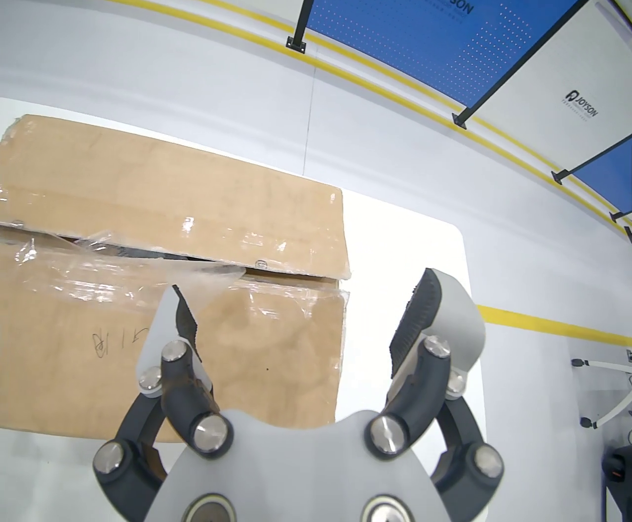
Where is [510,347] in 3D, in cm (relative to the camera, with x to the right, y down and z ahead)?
(108.2, 42.7, 124.1)

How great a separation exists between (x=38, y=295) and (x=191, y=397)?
17.4 cm

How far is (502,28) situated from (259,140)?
176.1 centimetres

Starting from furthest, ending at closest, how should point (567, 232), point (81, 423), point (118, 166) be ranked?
point (567, 232) → point (118, 166) → point (81, 423)

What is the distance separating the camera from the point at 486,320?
125.5cm

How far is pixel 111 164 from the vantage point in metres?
0.198

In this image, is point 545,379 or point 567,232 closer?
point 545,379

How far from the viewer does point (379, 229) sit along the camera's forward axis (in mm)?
486

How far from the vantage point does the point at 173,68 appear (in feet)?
3.925

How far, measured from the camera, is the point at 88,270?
6.58 inches

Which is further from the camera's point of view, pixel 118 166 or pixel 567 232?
pixel 567 232

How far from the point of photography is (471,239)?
1.447 meters

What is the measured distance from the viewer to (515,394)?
115.4 cm

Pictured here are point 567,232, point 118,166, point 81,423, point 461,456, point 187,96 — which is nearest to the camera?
point 461,456

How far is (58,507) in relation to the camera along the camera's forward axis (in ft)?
0.720

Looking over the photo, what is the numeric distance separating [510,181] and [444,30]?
4.102 feet

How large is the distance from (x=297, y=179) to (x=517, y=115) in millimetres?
2666

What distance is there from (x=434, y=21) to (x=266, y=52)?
1.103 m

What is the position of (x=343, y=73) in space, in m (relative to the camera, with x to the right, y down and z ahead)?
(0.257, -1.381, 1.632)

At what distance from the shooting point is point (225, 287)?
7.60 inches

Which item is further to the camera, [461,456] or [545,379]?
[545,379]

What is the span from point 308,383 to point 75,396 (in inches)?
6.15

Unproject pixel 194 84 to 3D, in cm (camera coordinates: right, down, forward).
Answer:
(-59.4, -96.0, 120.1)
